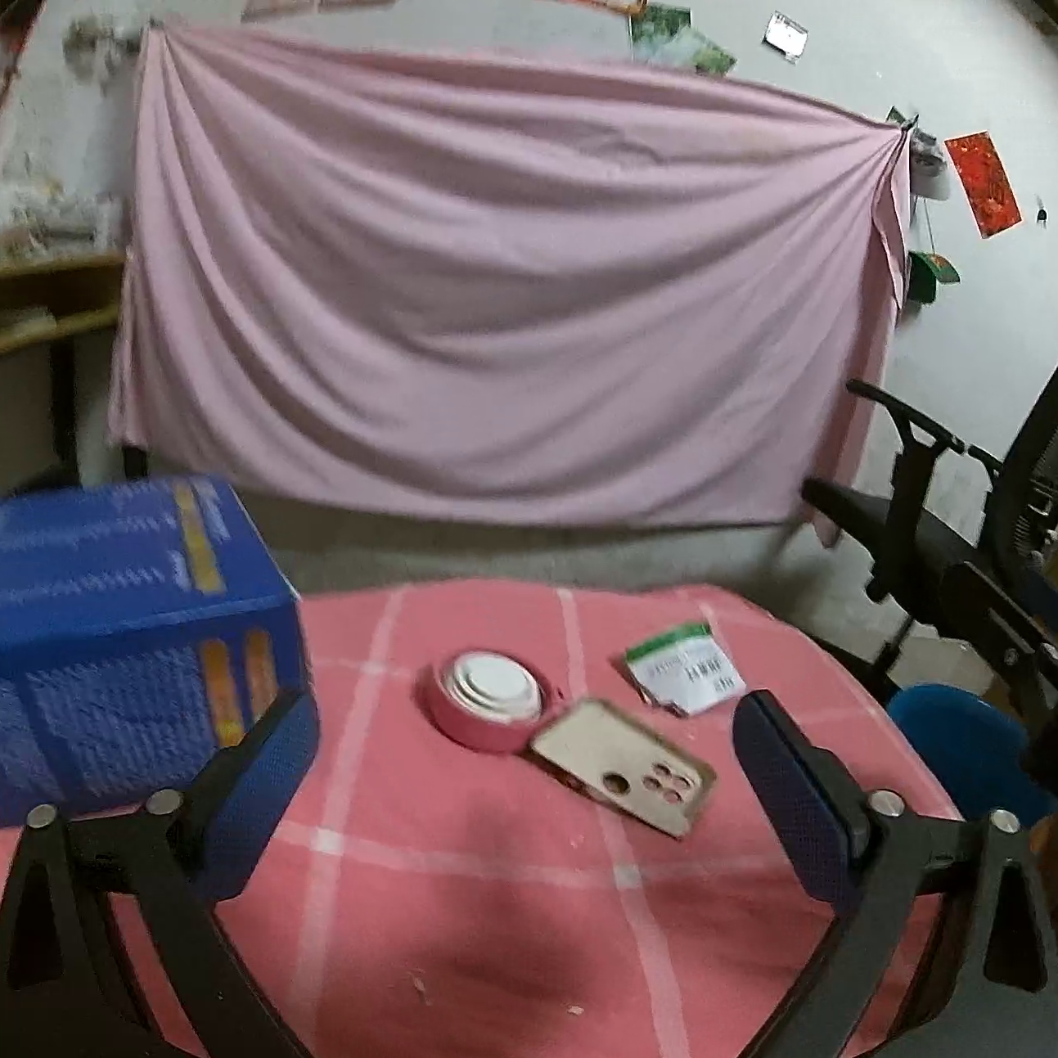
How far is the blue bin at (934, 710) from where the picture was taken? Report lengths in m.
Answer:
~0.351 metres
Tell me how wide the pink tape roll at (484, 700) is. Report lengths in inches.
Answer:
~2.1 inches
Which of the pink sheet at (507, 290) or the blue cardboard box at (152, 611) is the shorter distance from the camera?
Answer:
the blue cardboard box
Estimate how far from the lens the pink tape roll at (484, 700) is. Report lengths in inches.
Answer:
~7.8 inches
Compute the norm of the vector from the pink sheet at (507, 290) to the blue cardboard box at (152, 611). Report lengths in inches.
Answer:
~35.2 inches
